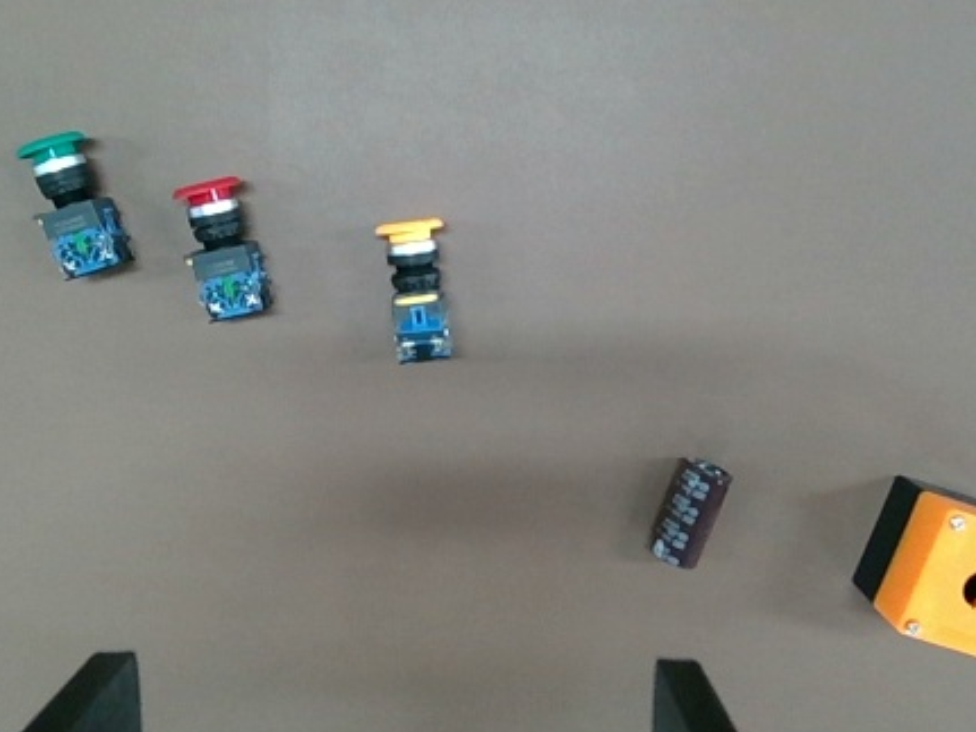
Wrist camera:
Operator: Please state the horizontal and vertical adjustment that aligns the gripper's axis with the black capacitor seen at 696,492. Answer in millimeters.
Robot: right 152 millimeters; down 59 millimeters
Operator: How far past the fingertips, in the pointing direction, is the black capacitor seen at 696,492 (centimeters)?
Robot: around 34.8 centimeters
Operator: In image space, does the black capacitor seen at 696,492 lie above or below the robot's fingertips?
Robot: above
